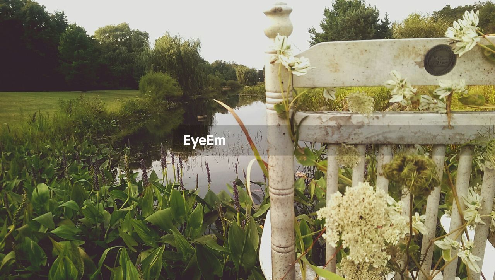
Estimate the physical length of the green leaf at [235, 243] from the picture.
0.2 meters.
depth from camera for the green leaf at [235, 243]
1.4 meters.
